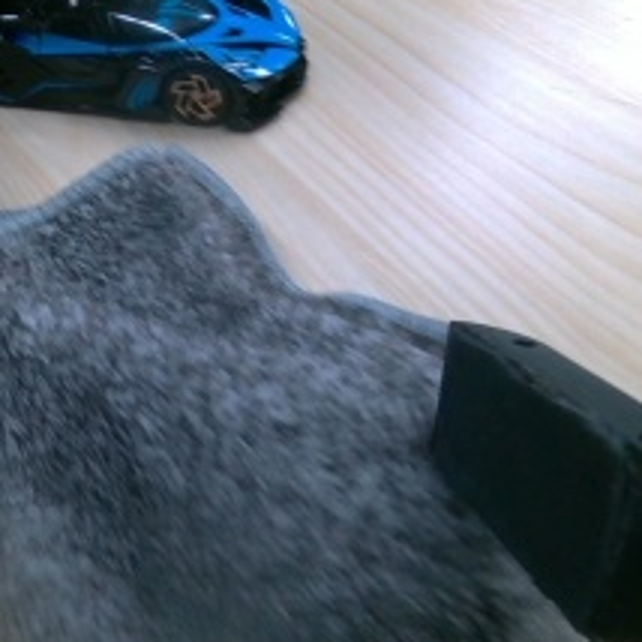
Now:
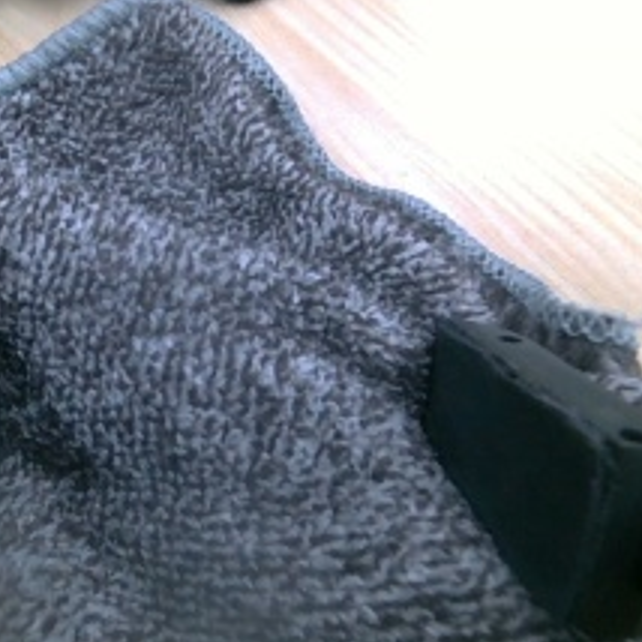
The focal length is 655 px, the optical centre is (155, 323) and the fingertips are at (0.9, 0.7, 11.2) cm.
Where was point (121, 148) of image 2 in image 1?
[117, 268]
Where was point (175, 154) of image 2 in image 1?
[159, 274]
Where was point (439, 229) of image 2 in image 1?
[378, 329]
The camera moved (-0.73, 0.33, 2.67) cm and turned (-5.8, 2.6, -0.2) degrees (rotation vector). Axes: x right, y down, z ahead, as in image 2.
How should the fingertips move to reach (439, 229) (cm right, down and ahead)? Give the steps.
Same point in image 1: (378, 329)
Lens distortion: small
With the camera's turn undone = (378, 329) rotated by (5.8, -2.6, 0.2) degrees = (346, 264)
Disparity in x = 346 - 439 = -93 px
Pixels from centre = 346 - 155 = 191 px
Depth = (focal length * move right - pixels from centre * move ahead) / disparity = (655 * (-0.73) - 191 * 2.67) / (-93) = (-478.15 - 509.97) / (-93) = -988.12 / (-93) = 10.6 cm
Right of the camera = (x - centre x) * depth / focal length = (439 - 155) * 10.6 / 655 = 4.6 cm
Down from the camera = (y - centre y) * depth / focal length = (229 - 323) * 10.6 / 655 = -1.5 cm
Offset = (right, down, depth) - fingertips = (4.6, -1.5, 10.6) - (0.9, 0.7, 11.2) = (3.7, -2.2, -0.6) cm
Between the fingers? no
